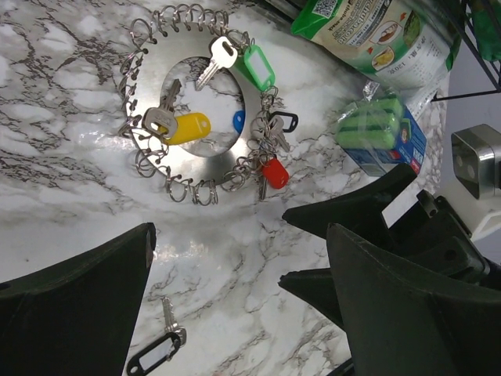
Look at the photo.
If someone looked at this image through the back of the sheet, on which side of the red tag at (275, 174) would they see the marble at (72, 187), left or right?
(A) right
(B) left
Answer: (A) right
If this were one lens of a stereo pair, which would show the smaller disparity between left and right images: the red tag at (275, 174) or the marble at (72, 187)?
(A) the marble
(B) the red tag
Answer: (B) the red tag
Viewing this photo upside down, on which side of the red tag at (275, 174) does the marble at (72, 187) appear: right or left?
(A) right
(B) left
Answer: (A) right
